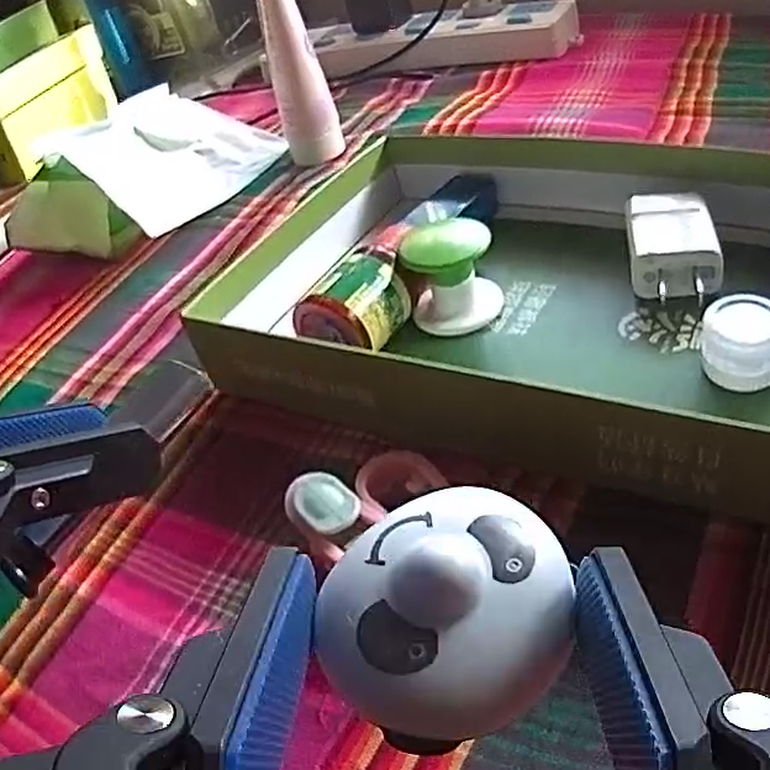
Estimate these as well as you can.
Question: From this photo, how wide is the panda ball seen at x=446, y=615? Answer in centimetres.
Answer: Looks like 4.4 cm.

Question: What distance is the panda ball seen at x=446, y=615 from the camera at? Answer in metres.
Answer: It's 0.111 m away.

